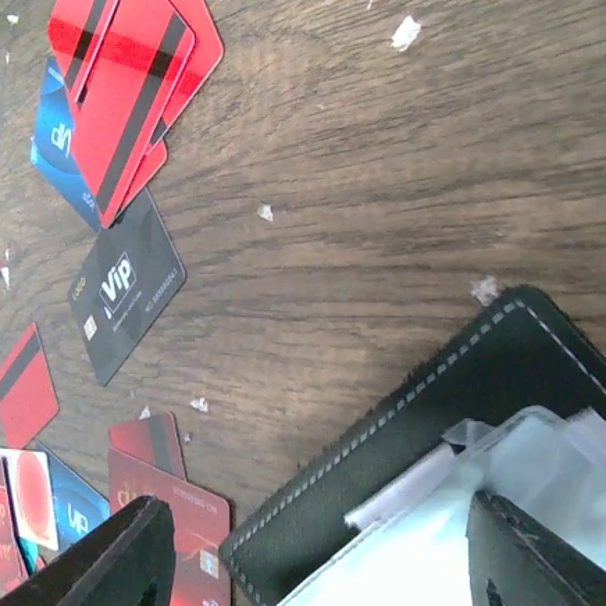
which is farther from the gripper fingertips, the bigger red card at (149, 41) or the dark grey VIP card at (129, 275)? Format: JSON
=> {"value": "bigger red card"}
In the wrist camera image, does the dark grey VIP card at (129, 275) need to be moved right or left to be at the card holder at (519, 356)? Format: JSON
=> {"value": "right"}
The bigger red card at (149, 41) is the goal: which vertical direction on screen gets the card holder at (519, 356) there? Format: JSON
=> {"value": "up"}
